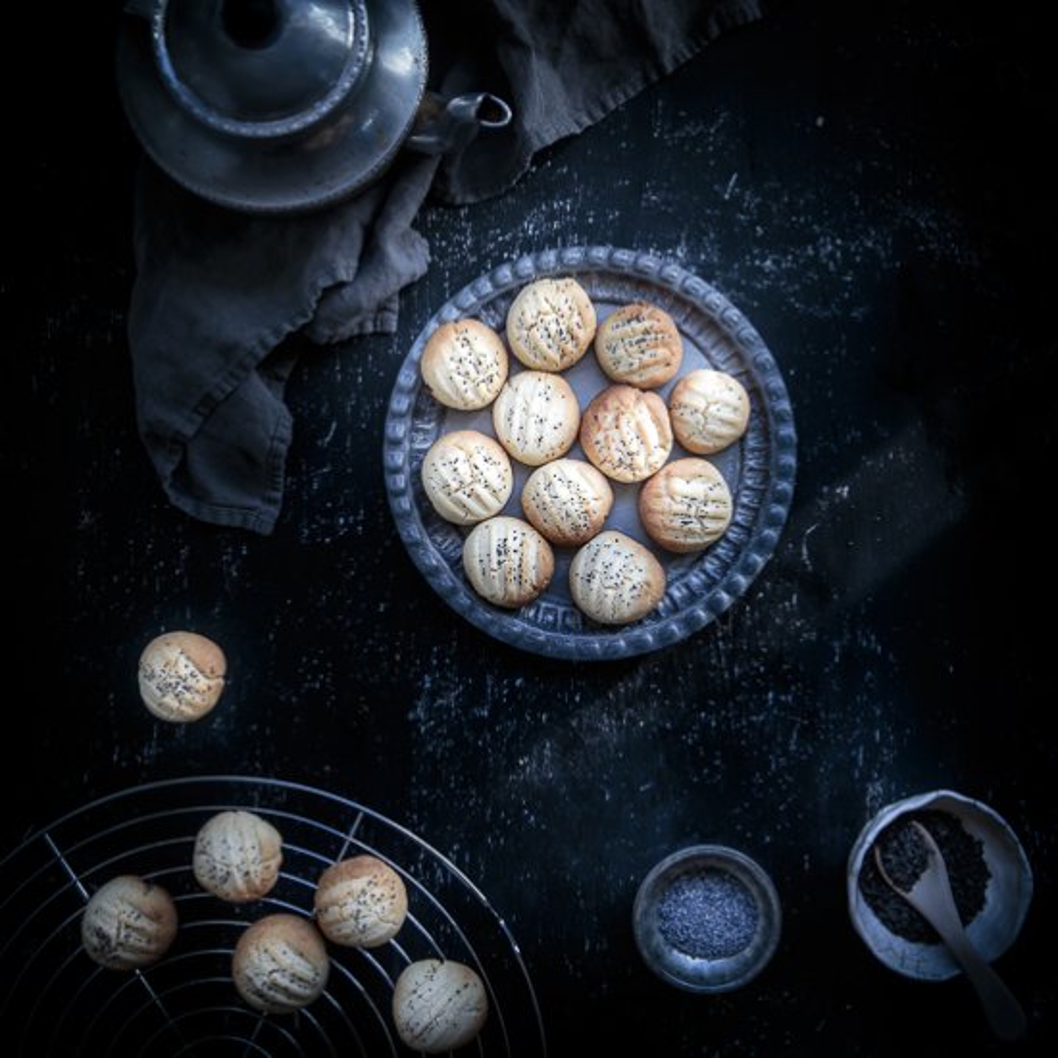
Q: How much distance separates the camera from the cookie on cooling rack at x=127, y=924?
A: 81.6 centimeters
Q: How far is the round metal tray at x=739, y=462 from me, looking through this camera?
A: 83.8 centimeters
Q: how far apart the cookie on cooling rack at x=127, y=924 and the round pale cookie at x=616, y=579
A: 28.9 centimeters
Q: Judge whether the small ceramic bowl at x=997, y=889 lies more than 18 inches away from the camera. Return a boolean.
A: true
